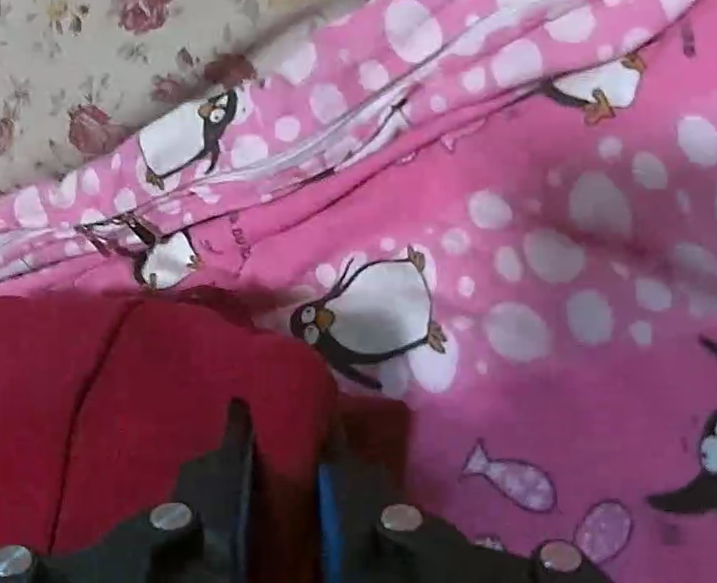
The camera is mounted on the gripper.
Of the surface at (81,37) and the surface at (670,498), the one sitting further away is the surface at (81,37).
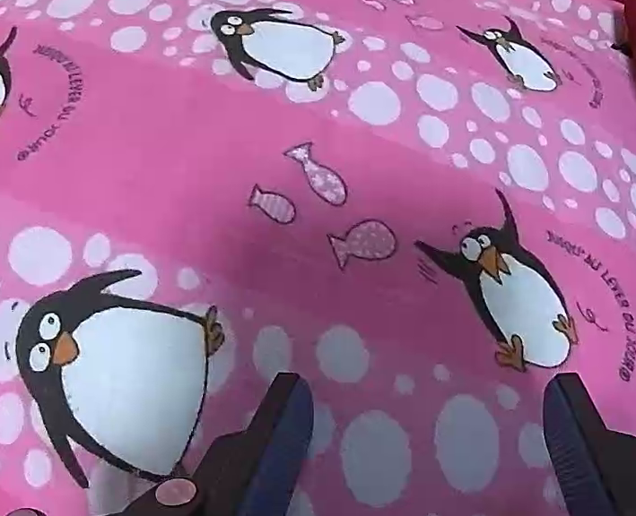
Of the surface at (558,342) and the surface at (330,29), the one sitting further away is the surface at (330,29).
